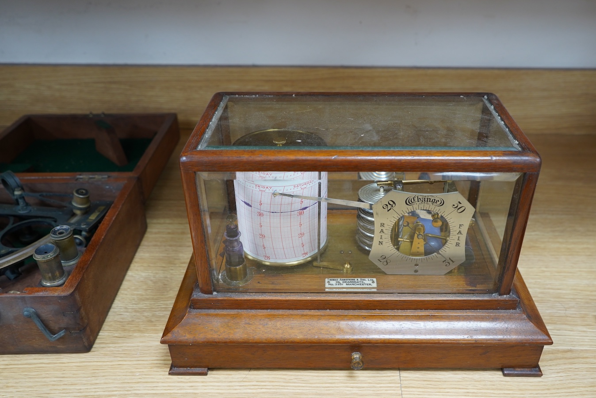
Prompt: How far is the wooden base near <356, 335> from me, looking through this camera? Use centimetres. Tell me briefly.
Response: The estimated depth of the wooden base near <356, 335> from the camera is 70.4cm.

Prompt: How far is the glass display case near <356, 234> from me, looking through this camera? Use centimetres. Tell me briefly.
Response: The estimated depth of the glass display case near <356, 234> from the camera is 76.9cm.

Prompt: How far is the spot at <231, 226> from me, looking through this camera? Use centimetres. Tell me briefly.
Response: The estimated depth of the spot at <231, 226> from the camera is 73.0cm.

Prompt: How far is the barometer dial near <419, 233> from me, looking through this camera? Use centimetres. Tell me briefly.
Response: The estimated depth of the barometer dial near <419, 233> from the camera is 72.0cm.

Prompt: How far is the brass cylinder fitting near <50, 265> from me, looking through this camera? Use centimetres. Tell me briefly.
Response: The estimated depth of the brass cylinder fitting near <50, 265> from the camera is 70.7cm.

